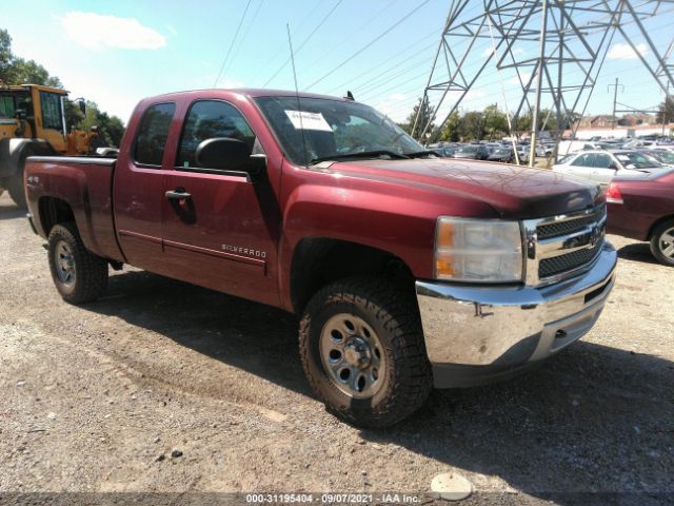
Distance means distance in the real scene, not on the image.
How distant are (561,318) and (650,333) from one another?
2386mm

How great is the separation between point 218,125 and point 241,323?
1.83 meters

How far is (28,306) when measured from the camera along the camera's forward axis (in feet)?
17.2

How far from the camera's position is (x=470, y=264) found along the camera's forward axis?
2504 millimetres

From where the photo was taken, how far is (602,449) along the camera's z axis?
9.25 ft

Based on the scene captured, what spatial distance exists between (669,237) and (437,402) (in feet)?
17.1

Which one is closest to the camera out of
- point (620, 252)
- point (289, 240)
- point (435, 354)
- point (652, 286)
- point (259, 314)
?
point (435, 354)

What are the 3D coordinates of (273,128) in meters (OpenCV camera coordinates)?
(-0.40, -0.79, 3.39)

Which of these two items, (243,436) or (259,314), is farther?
(259,314)

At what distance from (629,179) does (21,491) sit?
25.0ft

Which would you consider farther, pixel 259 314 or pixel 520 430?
pixel 259 314

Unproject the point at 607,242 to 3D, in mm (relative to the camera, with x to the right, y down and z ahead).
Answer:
(1788, -66, 3551)

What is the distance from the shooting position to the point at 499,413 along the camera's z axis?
3.20m

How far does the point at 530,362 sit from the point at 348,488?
3.55ft

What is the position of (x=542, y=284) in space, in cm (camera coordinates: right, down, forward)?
(101, 15, 262)

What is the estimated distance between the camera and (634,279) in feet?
20.4

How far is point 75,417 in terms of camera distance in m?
3.19

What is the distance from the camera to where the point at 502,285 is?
2514 millimetres

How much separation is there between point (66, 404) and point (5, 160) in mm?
12022

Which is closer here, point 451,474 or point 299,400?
point 451,474

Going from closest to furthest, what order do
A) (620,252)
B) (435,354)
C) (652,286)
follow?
(435,354), (652,286), (620,252)

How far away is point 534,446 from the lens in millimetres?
2863

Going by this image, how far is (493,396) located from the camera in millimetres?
3408
